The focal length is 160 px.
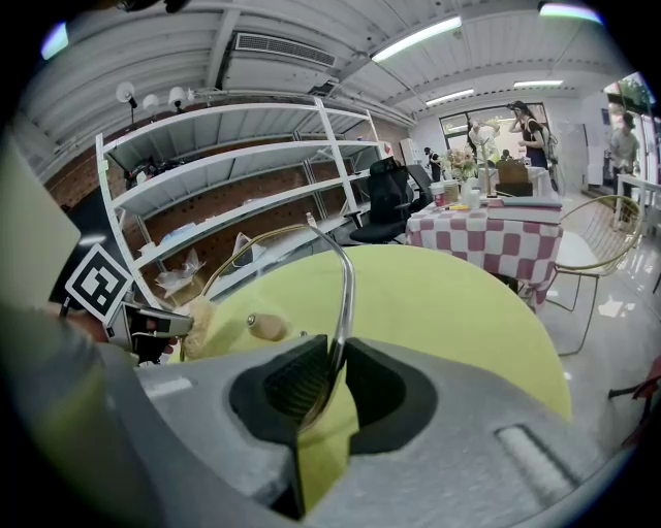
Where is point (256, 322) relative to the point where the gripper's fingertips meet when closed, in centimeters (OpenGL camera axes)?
(-10.1, -3.8, -8.4)

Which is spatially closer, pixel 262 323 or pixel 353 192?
pixel 262 323

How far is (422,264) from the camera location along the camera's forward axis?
254mm

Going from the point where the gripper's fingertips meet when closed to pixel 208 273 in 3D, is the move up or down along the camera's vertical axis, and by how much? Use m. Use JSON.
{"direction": "down", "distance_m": 0.129}

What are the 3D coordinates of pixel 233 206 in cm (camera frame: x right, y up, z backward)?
(-110.2, 53.5, -147.0)

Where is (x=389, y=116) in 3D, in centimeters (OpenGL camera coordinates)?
(141.6, 368.7, -314.4)

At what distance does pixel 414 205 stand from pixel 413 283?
7.878ft

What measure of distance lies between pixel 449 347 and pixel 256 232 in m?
1.89

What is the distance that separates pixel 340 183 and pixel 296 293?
5.229 feet

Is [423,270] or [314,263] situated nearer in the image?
[423,270]

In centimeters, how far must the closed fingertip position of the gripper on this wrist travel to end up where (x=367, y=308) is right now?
11.8

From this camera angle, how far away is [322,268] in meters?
0.37

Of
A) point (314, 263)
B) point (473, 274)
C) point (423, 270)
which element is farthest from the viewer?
point (314, 263)

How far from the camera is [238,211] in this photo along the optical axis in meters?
0.98

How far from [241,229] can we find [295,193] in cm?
78.4

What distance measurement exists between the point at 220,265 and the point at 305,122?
6.335ft

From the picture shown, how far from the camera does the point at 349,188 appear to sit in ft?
5.52

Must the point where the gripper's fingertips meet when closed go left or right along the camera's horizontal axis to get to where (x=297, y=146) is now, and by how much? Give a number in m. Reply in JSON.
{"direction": "left", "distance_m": 0.340}

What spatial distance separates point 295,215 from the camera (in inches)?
77.85

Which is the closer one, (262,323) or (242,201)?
(262,323)

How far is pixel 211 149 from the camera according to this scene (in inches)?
45.94

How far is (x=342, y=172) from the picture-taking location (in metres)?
1.60

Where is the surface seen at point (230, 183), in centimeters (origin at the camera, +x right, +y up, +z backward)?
(-112.8, 78.7, -139.9)

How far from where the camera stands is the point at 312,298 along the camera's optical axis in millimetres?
273

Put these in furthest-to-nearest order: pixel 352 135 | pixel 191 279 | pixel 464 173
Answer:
pixel 352 135 → pixel 191 279 → pixel 464 173

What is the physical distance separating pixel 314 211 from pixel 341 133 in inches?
59.71

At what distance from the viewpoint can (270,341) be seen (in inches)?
7.63
